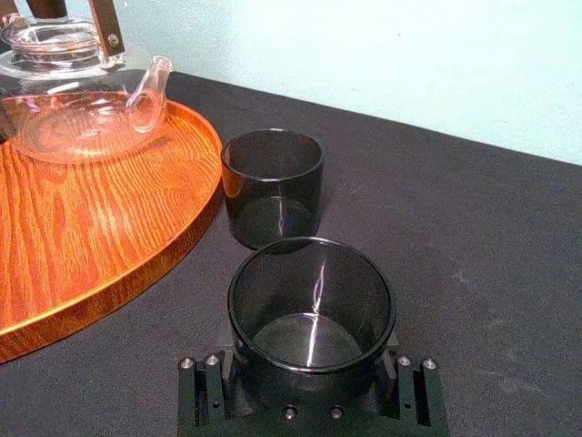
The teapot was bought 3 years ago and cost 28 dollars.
[request] I'd like to know which is nearer the camera: the round wooden tray at (82, 236) or the spot at (346, 103).
[reply] The round wooden tray at (82, 236).
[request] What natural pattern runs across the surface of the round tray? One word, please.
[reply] Woodgrain
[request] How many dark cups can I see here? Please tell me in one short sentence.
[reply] There are two dark cups.
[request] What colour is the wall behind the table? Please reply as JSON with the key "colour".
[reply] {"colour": "light blue"}
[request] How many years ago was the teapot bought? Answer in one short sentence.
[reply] The teapot was bought 3 years ago.
